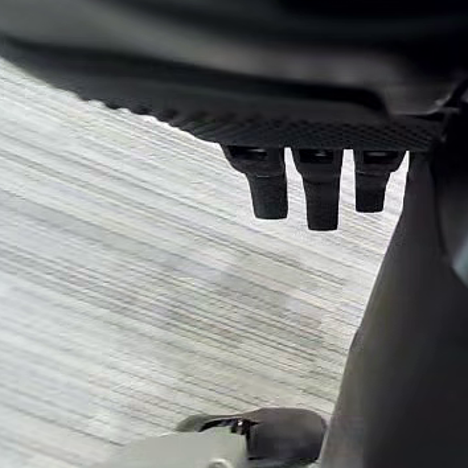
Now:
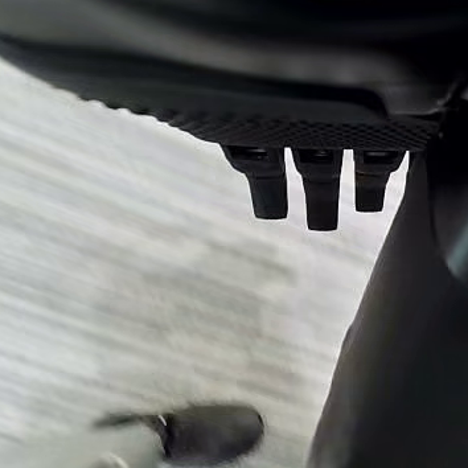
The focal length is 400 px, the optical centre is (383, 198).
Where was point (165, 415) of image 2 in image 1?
[243, 420]
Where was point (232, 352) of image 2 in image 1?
[297, 360]
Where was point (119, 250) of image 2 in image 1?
[195, 266]
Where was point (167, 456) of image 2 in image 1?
[250, 459]
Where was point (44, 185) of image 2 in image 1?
[128, 208]
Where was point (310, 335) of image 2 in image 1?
hidden
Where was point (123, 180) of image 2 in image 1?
[196, 201]
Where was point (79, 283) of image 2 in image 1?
[161, 296]
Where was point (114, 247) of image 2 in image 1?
[190, 263]
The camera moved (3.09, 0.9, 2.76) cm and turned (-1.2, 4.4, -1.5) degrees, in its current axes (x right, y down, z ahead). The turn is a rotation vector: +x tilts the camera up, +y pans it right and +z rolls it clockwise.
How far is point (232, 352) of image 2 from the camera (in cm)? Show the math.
Match in image 1: (297, 360)
Lens distortion: small
With the camera's turn undone = (297, 360) rotated by (1.2, -4.4, 1.5) degrees = (261, 351)
Disparity in x = 261 − 232 = 29 px
Pixels from centre = 261 − 383 = -122 px
Depth = (focal length × move right − pixels from centre × move ahead) ÷ disparity = (400 × 3.09 − (-122) × 2.76) ÷ 29 = (1236 − (-336.72)) ÷ 29 = 1572.72 ÷ 29 = 54.2 cm
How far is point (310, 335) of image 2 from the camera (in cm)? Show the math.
Match in image 1: hidden, so can't triangulate
Estimated depth ≈ 58.5 cm
